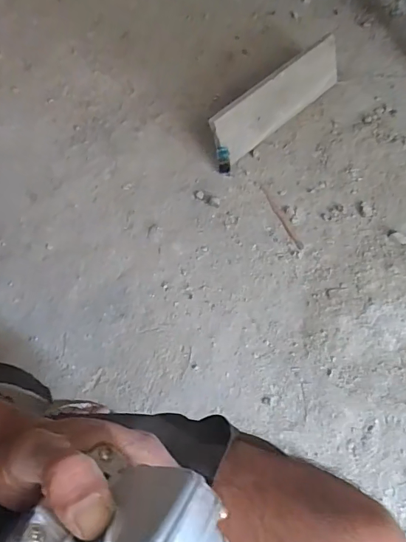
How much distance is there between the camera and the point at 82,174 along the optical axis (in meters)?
0.805

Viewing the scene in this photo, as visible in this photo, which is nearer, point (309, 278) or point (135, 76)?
point (309, 278)

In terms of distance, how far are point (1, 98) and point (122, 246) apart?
0.459 m

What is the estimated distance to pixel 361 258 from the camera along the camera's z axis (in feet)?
2.415

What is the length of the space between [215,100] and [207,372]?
1.877ft

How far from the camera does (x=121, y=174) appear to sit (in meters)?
0.802

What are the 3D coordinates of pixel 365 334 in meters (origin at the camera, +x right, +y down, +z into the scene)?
(0.257, 0.100, 0.673)

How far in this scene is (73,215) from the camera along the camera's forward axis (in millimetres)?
772

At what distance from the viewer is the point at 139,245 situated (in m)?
0.747

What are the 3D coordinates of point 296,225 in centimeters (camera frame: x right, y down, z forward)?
(16.9, -8.2, 76.7)

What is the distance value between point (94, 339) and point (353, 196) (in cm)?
53.5

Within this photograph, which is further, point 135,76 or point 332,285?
point 135,76

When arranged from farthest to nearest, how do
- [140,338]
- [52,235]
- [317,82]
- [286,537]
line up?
1. [317,82]
2. [52,235]
3. [140,338]
4. [286,537]

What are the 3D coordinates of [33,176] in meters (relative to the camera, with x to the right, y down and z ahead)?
(-0.324, -0.181, 0.809)

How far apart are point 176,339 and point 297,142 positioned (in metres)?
0.463

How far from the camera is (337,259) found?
0.738 m

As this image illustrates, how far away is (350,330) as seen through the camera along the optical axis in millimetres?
676

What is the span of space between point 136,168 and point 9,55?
1.430 ft

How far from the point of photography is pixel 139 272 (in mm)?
726

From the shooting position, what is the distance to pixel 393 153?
842 mm

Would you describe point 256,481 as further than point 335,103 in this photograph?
No

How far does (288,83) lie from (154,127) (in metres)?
0.273

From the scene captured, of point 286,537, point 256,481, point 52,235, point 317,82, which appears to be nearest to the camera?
point 286,537
